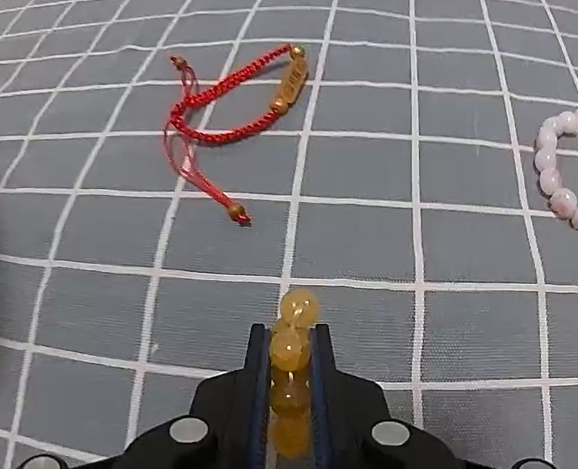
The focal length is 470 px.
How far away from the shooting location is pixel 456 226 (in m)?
0.183

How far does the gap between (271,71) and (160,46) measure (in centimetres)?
7.6

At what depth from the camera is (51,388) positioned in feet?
0.520

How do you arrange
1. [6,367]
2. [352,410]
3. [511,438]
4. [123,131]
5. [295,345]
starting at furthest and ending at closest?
[123,131] > [6,367] > [511,438] > [295,345] > [352,410]

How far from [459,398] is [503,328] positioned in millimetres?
32

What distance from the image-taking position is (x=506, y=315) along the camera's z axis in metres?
0.163

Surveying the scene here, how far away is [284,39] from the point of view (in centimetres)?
25.4

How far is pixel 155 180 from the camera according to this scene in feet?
0.664

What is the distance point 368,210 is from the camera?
18.9cm

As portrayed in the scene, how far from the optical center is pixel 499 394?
149 millimetres

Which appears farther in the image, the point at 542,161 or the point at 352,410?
the point at 542,161

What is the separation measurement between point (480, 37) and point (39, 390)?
11.57 inches

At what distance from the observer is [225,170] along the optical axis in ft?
0.666

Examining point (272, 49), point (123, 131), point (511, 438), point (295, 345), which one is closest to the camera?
point (295, 345)

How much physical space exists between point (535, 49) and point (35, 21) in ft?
1.156

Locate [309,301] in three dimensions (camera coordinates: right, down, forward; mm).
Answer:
(5, 18, 126)

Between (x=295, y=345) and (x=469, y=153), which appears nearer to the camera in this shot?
(x=295, y=345)

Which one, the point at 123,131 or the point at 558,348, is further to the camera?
the point at 123,131

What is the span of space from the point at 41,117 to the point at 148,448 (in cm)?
22.6

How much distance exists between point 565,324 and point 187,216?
158mm

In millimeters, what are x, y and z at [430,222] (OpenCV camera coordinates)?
(57, -5, 185)

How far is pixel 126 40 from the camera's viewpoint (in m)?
0.268

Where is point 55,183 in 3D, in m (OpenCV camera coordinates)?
(-0.111, -0.024, 0.206)
